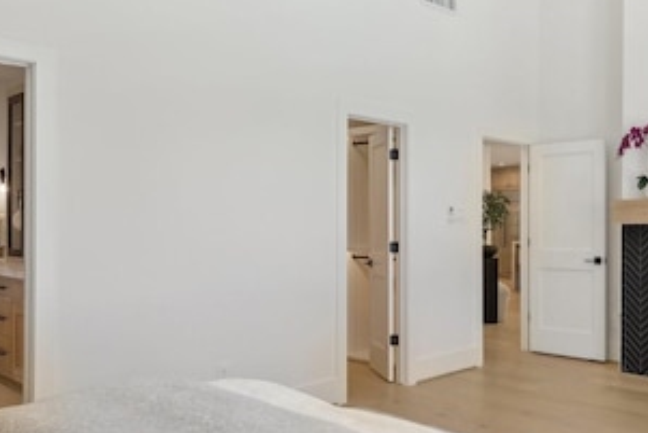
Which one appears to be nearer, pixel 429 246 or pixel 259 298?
pixel 259 298

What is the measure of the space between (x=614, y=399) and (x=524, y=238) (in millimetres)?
1987

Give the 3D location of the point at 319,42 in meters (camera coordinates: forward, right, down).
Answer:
(4.49, 0.00, -1.17)

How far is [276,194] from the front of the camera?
14.1 feet

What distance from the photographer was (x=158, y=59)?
3870 mm

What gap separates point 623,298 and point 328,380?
2489 millimetres

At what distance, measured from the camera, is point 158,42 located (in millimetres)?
3874

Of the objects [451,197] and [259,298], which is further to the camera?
[451,197]

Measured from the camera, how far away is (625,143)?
4.89 metres

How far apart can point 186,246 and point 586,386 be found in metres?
3.01

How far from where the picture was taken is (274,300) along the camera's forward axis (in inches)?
169

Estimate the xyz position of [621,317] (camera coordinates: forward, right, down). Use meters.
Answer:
(5.00, 2.46, 0.84)

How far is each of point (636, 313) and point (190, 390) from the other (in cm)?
405

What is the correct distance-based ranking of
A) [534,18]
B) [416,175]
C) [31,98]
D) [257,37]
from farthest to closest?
[534,18] > [416,175] > [257,37] > [31,98]

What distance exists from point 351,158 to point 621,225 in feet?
8.22

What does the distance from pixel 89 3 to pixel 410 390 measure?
3175mm

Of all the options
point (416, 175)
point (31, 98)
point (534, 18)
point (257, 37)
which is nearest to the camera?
point (31, 98)

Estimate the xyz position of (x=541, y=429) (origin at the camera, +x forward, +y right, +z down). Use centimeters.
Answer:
(368, 130, 128)

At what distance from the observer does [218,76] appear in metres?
4.07

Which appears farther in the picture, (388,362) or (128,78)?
(388,362)

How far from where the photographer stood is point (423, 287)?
16.5 ft

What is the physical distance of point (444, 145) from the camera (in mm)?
5161

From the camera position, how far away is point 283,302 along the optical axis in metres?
4.33
